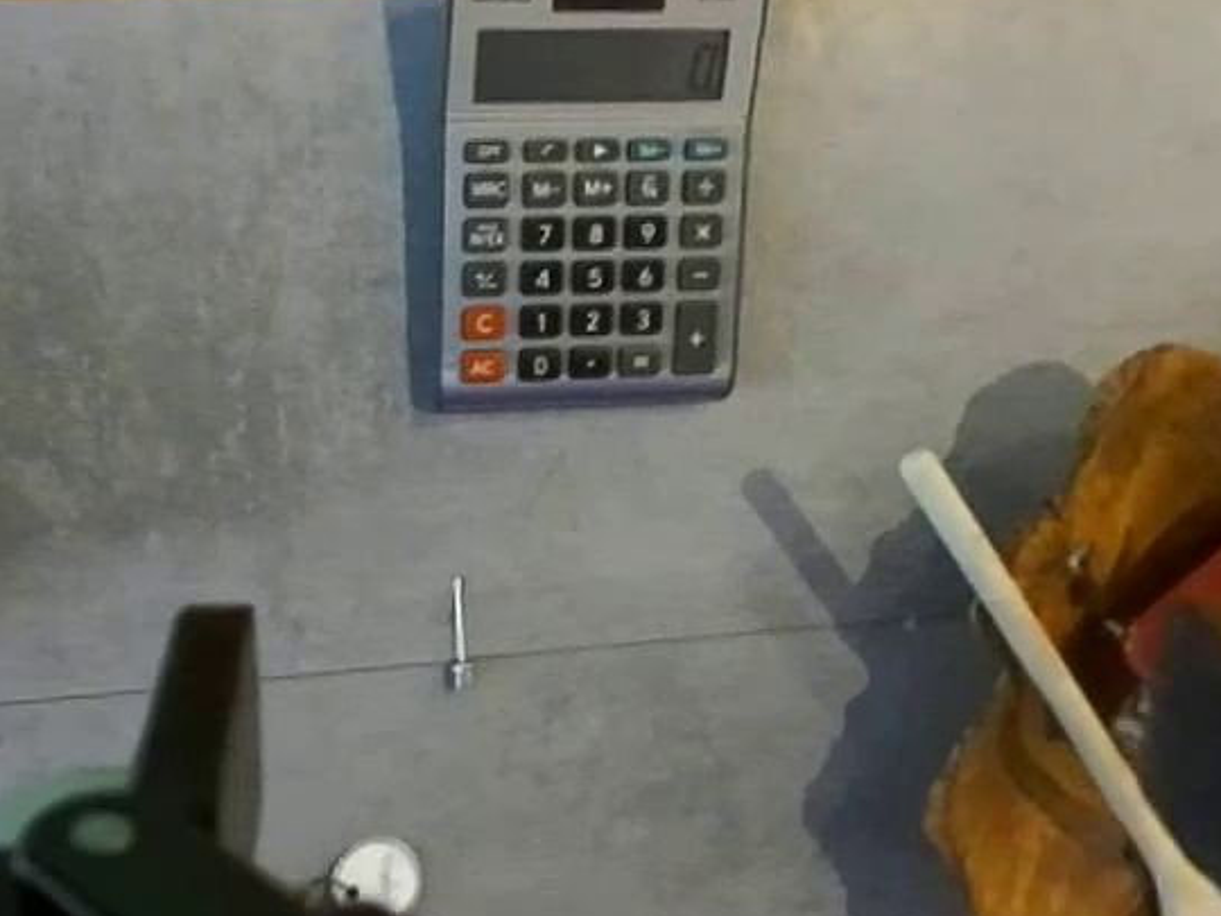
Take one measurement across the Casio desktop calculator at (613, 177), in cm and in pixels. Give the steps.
Real size ≈ 9.8 cm
Edges: (446, 171), (742, 183)
Size in pixels = √((742 − 446)² + (183 − 171)²) = 296 px
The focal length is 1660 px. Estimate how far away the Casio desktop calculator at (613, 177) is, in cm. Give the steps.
Distance from the camera = focal length × real size / size in pixels = 1660 × 9.8 / 296 = 55.0 cm
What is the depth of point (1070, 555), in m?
0.566
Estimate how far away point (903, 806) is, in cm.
61.8
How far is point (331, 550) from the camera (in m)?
0.556
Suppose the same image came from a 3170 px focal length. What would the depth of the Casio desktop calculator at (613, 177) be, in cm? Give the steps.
Distance from the camera = focal length × real size / size in pixels = 3170 × 9.8 / 296 = 105.0 cm
